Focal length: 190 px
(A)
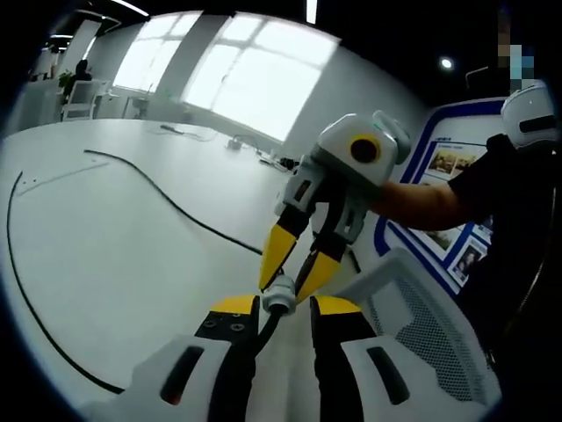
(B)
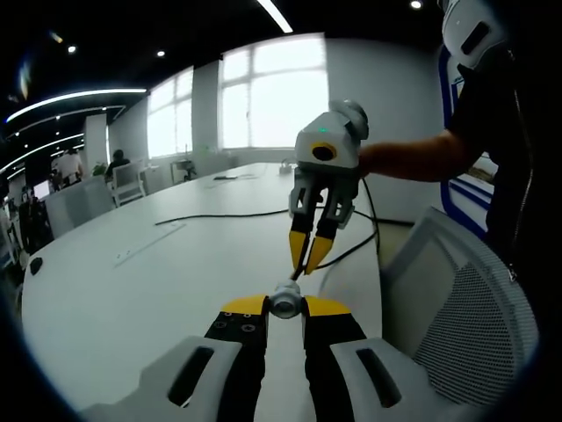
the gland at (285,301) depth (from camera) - 0.11 metres.
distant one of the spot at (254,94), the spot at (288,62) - The spot at (254,94).
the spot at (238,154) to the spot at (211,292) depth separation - 2.52 metres.
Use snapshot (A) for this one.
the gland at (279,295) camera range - 0.11 metres.
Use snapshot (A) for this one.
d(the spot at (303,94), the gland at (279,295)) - 2.49 metres.
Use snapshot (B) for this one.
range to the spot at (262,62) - 2.15 metres.
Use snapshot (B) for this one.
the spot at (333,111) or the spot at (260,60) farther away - The spot at (260,60).
